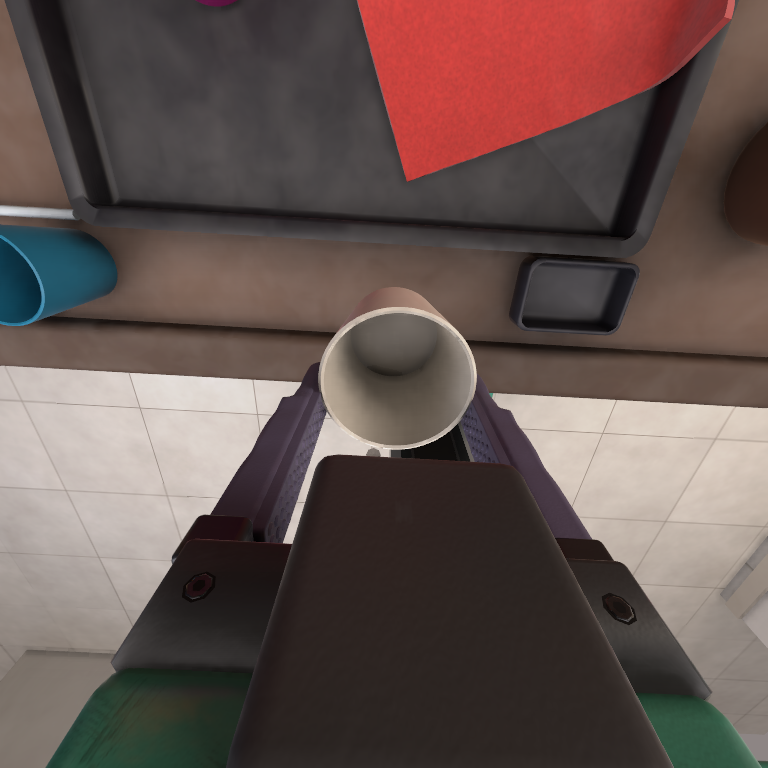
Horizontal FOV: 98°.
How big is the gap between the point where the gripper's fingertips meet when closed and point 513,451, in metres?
0.076

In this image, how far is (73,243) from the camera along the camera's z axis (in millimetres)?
260

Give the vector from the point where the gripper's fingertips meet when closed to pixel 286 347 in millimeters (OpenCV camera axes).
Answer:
(-96, -33, 138)

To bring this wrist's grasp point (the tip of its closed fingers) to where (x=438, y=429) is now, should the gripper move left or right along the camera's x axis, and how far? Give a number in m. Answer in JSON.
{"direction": "right", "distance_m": 0.019}

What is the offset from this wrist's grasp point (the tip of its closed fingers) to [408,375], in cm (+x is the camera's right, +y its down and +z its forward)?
(1.0, -0.4, 3.1)

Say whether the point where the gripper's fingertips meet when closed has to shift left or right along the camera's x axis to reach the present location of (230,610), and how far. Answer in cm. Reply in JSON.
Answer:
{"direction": "left", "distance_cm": 2.8}

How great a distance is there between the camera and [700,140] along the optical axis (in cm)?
25.0

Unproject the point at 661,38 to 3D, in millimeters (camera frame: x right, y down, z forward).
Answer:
(181, -225, 215)

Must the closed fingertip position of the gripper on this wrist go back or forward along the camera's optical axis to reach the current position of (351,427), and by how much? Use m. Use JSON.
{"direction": "back", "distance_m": 0.022}

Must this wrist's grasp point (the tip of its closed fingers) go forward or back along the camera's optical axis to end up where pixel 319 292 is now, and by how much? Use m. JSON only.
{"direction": "forward", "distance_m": 0.135}

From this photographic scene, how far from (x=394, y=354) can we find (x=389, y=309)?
0.076 meters

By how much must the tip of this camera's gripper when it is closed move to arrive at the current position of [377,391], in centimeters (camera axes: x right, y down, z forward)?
(-0.9, 0.5, 1.5)

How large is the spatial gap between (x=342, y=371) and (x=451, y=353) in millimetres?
54

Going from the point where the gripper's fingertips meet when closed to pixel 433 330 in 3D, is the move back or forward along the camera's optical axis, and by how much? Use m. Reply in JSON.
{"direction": "forward", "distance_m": 0.020}

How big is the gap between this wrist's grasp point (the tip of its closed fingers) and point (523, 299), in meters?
0.170

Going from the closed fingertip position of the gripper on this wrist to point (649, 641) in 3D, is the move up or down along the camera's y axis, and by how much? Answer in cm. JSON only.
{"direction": "down", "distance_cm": 4.0}

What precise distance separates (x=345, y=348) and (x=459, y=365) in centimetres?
6.2

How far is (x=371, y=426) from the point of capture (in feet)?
0.510

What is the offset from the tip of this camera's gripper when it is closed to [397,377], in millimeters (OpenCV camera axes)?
(3, -3, 32)

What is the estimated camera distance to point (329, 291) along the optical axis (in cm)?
30.3
